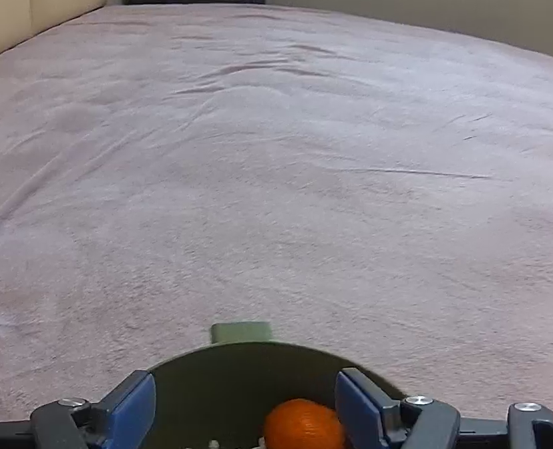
Input: Camera-to-point 305,356 range?
Output: 10.5 inches
Input: Camera-to-point 229,447 range?
Output: 11.4 inches
Input: Camera-to-point 523,195 range?
Output: 23.3 inches
Input: Camera-to-point 487,255 range?
Output: 19.0 inches
Input: Camera-to-point 219,73 range?
Output: 35.2 inches
Input: Camera-to-point 499,429 range?
Output: 3.4 inches
Input: Estimate the true distance between point 219,73 and point 499,429.
Output: 34.7 inches
Input: What distance separates point 33,365 from the camera?
Output: 13.2 inches
